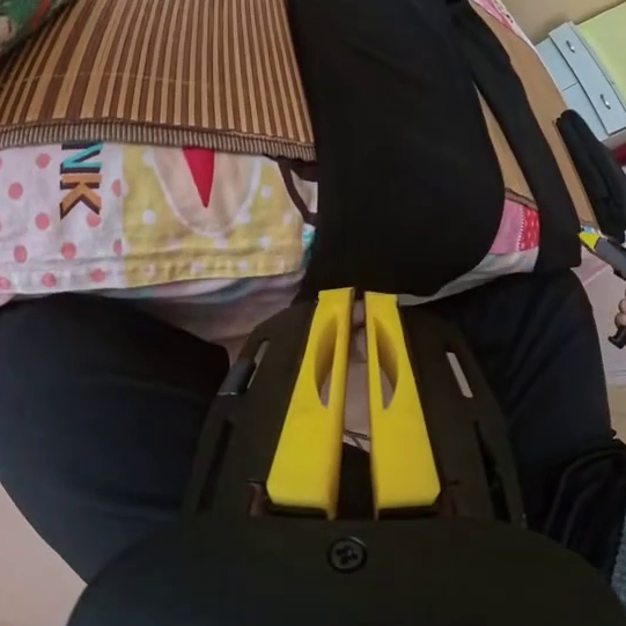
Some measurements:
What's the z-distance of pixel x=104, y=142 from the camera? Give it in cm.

The depth is 15.1 centimetres.

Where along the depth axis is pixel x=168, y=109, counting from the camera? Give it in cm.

Roughly 17.2 centimetres.

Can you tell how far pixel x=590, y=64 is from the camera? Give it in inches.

45.9 inches, roughly.

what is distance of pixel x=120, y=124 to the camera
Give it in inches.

Maybe 6.0 inches.

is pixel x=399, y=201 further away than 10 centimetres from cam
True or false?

True.

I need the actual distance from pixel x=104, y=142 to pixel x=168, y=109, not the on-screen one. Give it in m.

About 0.046 metres, straight-line.

